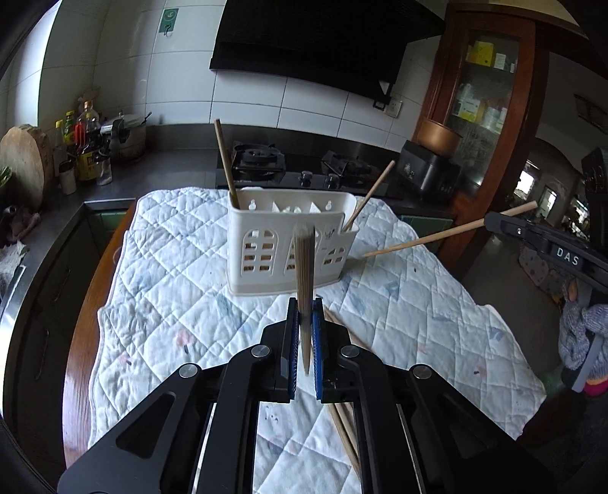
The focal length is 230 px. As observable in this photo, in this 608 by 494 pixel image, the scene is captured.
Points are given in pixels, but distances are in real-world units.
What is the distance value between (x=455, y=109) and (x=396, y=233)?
1055 mm

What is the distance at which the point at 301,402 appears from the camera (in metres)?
0.226

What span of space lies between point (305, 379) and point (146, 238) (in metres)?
0.375

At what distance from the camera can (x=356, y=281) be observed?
1.390ft

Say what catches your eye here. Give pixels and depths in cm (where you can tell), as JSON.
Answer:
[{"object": "quilted cloth", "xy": [171, 296], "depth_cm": 30.0}, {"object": "chopstick", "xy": [304, 274]}, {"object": "white utensil caddy", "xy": [288, 247]}]

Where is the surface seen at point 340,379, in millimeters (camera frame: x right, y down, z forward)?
(11, 46, 70)

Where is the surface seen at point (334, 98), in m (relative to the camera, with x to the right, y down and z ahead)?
(0.142, -0.742, 1.011)

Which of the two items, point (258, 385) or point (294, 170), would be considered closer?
point (258, 385)

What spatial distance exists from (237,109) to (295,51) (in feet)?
1.245

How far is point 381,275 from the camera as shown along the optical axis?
45.0 cm

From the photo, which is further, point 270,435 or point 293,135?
point 293,135

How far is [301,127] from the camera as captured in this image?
42.22 inches

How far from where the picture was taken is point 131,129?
625 millimetres

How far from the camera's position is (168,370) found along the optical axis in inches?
8.47

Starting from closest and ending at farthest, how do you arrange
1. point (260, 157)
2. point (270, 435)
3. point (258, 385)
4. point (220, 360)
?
point (258, 385), point (270, 435), point (220, 360), point (260, 157)

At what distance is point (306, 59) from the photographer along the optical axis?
2.615 feet

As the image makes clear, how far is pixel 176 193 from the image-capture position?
53.0 cm

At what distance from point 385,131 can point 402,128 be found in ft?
0.456
